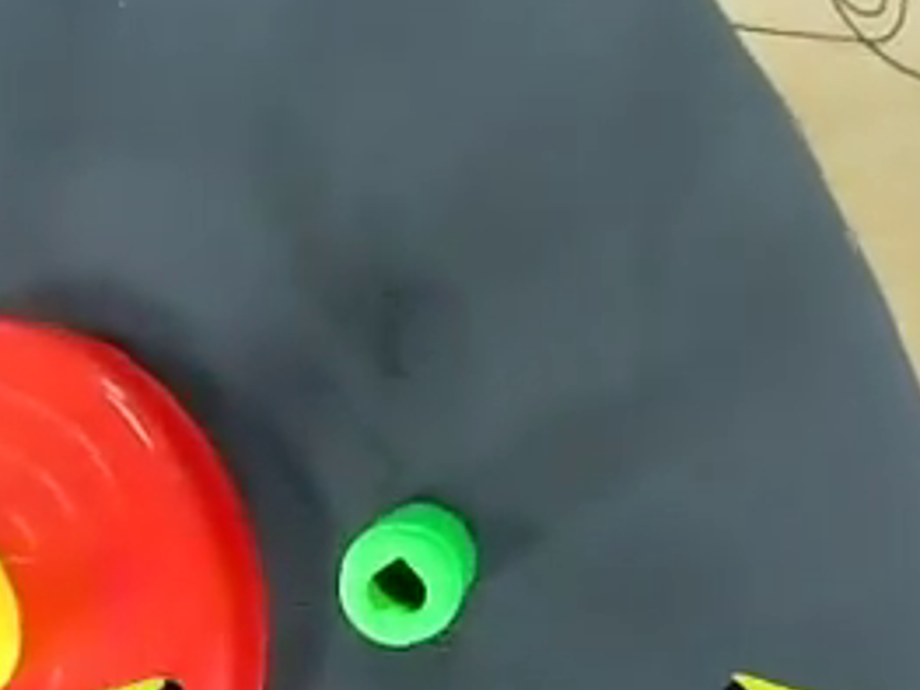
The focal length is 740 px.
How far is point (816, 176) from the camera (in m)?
0.191
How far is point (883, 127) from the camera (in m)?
0.988
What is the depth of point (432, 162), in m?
0.194
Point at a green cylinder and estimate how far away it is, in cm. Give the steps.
Position in the image: (411, 572)
Edges: (365, 530), (457, 622)
Apparent size = sqrt((457 - 365)^2 + (622 - 530)^2) = 130 px
True size: about 2.5 cm
Distance from the camera = focal length * true size / apparent size = 740 * 2.5 / 130 = 14.2 cm
